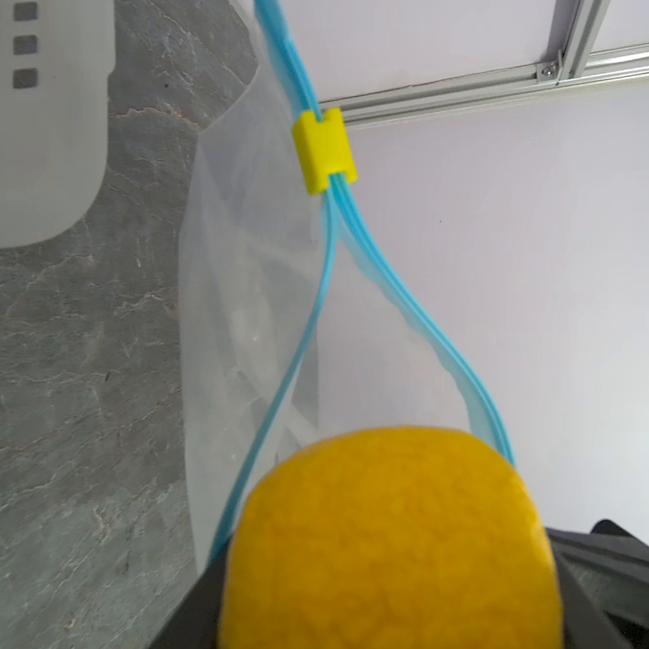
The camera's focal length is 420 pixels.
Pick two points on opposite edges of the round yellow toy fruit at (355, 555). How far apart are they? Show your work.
Physical span ≈ 5.1 cm
Endpoints: (229, 555), (551, 555)
Span in pixels = 551 − 229 = 322 px
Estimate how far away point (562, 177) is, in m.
0.63
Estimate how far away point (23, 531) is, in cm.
21.0
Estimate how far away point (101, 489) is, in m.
0.26
